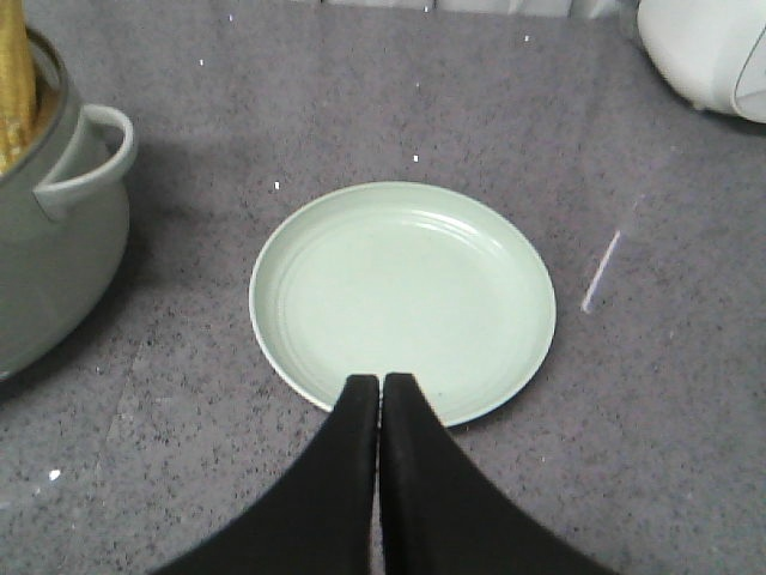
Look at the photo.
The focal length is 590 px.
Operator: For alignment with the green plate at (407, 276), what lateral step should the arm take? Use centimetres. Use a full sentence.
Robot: The left/right gap between the gripper fingers and the green plate at (407, 276) measures 1.9 cm right.
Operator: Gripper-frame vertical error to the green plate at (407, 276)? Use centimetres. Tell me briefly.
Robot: It's 8.1 cm down.
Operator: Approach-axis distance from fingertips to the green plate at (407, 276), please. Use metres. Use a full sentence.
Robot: The forward distance from the fingertips along the tool axis to the green plate at (407, 276) is 0.281 m.
